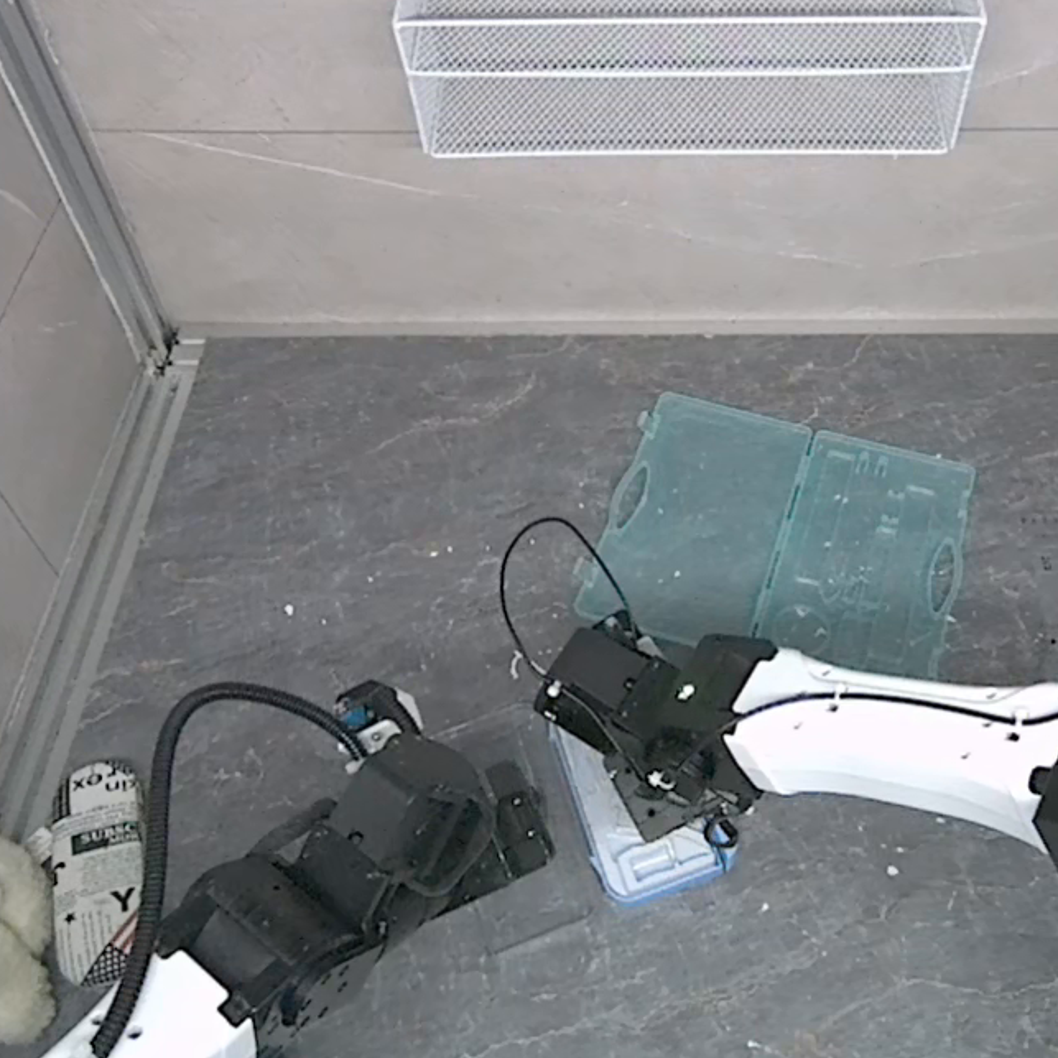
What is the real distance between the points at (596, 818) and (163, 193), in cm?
71.6
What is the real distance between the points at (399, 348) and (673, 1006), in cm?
68.5
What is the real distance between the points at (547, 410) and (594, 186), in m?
0.22
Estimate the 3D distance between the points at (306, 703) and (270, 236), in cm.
61.1
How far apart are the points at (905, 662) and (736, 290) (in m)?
0.44
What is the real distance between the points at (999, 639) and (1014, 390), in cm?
28.5
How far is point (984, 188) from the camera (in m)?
1.14
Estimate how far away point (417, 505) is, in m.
1.10
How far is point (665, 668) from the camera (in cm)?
72.2
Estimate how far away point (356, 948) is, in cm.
59.0
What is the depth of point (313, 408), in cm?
117.5
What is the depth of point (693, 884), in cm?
87.6
